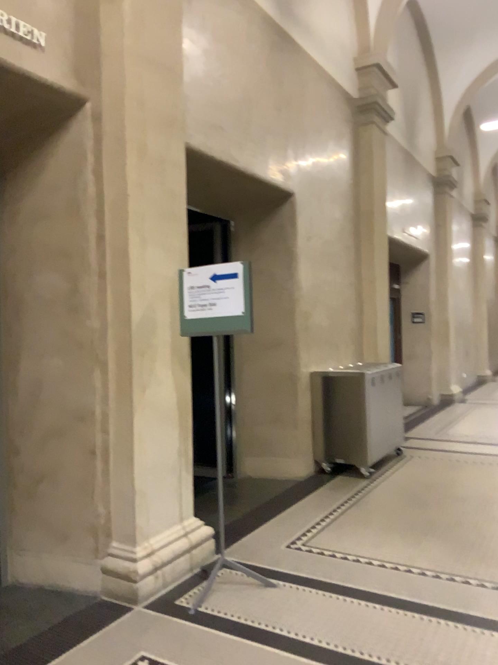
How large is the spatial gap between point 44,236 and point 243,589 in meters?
2.26

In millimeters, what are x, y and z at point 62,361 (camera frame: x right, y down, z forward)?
(-1057, 172, 3102)

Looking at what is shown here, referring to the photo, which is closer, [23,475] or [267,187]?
[23,475]

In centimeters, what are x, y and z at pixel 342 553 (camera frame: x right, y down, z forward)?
(58, 140, 348)

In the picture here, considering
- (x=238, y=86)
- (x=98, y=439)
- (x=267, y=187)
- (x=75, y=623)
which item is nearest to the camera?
(x=75, y=623)

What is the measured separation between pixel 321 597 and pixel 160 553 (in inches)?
36.0

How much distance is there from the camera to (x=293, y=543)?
3.68 m

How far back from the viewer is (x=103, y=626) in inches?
106

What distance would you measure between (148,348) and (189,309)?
329 mm

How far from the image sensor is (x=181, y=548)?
10.6 feet

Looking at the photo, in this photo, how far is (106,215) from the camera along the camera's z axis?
3088 mm

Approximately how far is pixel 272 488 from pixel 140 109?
3.36 m

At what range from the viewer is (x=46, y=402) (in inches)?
123

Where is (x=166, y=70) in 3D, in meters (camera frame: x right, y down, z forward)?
(-0.50, -1.55, 3.29)

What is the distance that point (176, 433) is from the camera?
11.0 feet

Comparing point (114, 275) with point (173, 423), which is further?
point (173, 423)

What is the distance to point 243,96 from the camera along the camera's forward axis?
4488 mm

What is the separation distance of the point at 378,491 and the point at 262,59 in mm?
3871

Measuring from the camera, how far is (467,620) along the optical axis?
8.71 feet

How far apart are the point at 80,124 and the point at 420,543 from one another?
10.9 ft

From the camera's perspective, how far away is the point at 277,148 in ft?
16.2

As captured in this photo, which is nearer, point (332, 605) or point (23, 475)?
point (332, 605)

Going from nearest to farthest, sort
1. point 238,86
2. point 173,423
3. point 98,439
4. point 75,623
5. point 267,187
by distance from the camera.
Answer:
point 75,623
point 98,439
point 173,423
point 238,86
point 267,187
